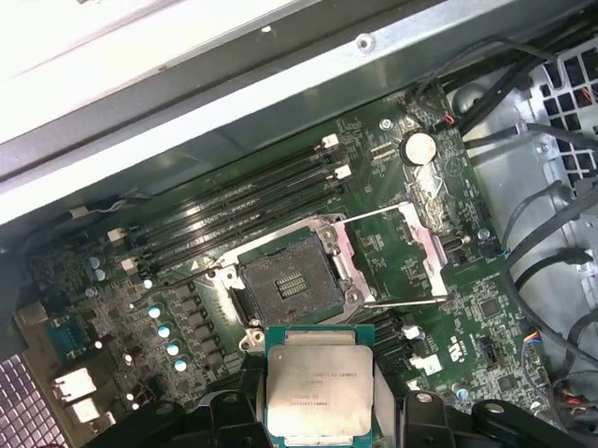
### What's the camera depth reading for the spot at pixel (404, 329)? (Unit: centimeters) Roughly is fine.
24 cm

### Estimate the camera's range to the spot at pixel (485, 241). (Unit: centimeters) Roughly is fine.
25 cm

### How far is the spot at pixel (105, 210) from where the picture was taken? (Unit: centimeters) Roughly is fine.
22 cm

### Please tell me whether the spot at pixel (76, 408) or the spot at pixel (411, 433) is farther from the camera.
The spot at pixel (76, 408)

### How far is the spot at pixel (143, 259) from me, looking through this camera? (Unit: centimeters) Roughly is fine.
25 cm

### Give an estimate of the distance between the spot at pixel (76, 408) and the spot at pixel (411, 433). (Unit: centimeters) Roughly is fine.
23 cm

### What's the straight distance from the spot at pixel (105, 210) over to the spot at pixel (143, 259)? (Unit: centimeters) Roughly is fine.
4 cm

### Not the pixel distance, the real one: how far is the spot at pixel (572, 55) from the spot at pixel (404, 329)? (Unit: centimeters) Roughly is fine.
19 cm

